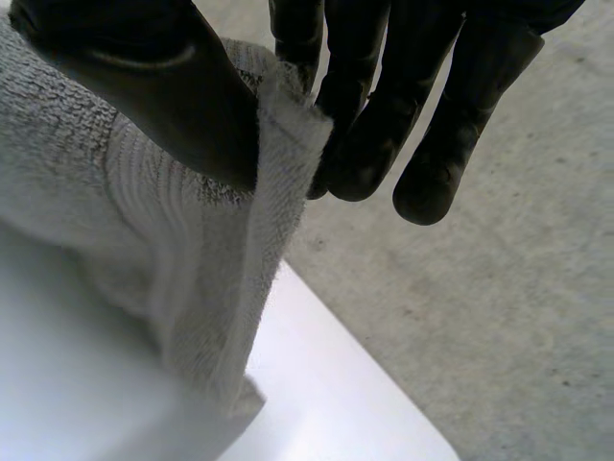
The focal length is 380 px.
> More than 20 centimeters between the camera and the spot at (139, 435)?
Yes.
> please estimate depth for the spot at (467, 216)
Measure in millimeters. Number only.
617
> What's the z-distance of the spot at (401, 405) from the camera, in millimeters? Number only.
623
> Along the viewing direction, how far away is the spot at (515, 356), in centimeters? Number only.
59.6
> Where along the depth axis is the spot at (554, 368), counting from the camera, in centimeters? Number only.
57.5
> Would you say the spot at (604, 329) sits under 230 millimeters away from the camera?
No.
